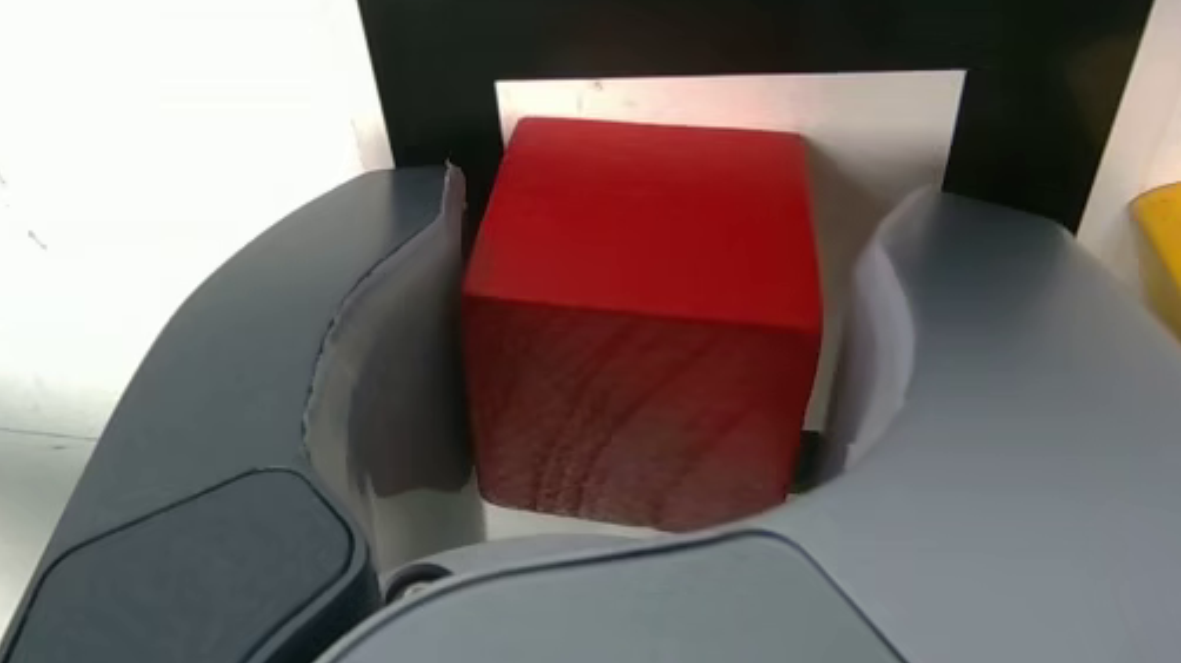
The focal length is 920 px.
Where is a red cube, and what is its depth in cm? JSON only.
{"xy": [641, 295], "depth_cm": 10.3}
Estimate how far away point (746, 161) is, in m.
0.12
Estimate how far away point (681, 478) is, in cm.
11.3
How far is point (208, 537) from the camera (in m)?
0.07
